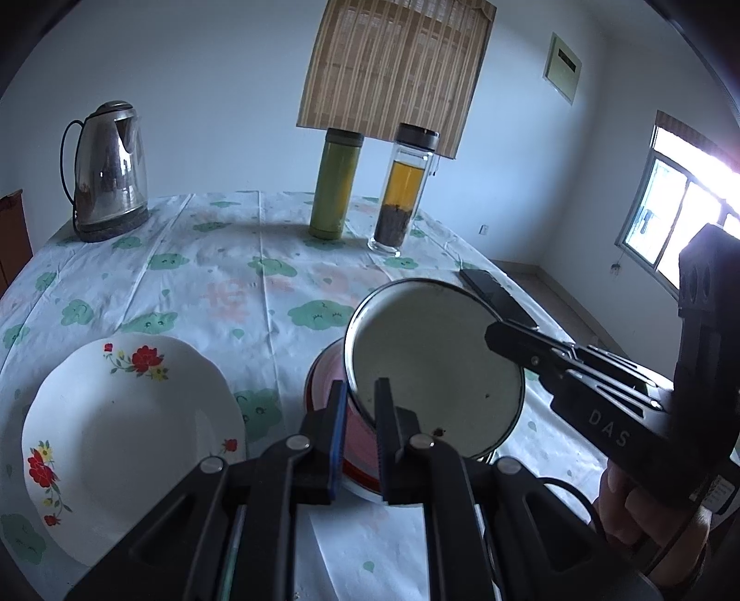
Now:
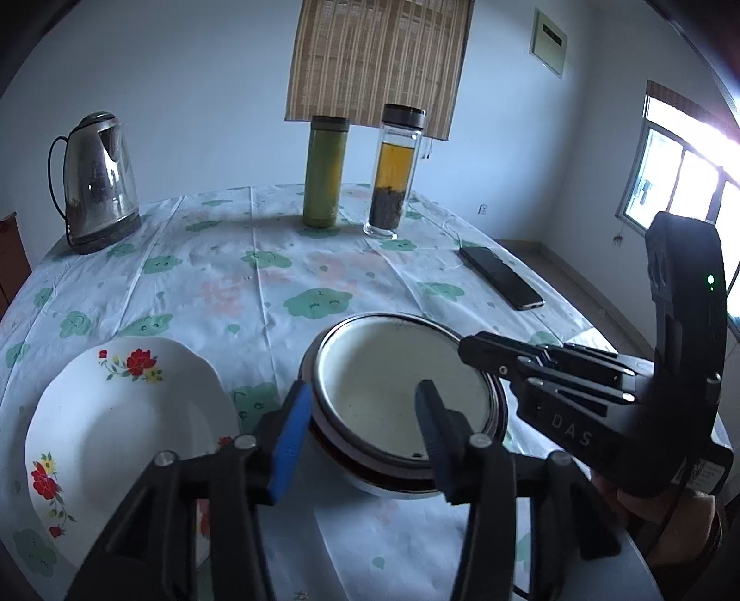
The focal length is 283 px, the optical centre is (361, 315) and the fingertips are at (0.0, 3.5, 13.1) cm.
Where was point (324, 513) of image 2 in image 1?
[319, 519]
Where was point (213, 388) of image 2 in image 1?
[220, 390]
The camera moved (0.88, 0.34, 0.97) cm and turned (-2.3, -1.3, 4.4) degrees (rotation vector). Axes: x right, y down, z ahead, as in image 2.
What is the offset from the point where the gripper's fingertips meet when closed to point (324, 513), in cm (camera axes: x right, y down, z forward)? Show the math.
Same point in image 1: (319, 519)
Lens distortion: too large to triangulate
Depth by eye ≈ 14.1 cm
Right of the camera ≈ -2.2 cm
Down from the camera ≈ 12.1 cm
From the fingertips = (right, down, depth) - fingertips = (-2.2, 12.1, 14.1) - (0.0, 3.5, 13.1) = (-2.2, 8.6, 1.0) cm
Would the fingertips close on that exact spot? no
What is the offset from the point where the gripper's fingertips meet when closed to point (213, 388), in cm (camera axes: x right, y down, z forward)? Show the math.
Same point in image 1: (220, 390)
Lens distortion: too large to triangulate
Depth by eye ≈ 15.2 cm
Right of the camera ≈ -9.0 cm
Down from the camera ≈ 4.4 cm
From the fingertips = (right, down, depth) - fingertips = (-9.0, 4.4, 15.2) - (0.0, 3.5, 13.1) = (-9.0, 0.9, 2.1) cm
Would the fingertips close on that exact spot? no
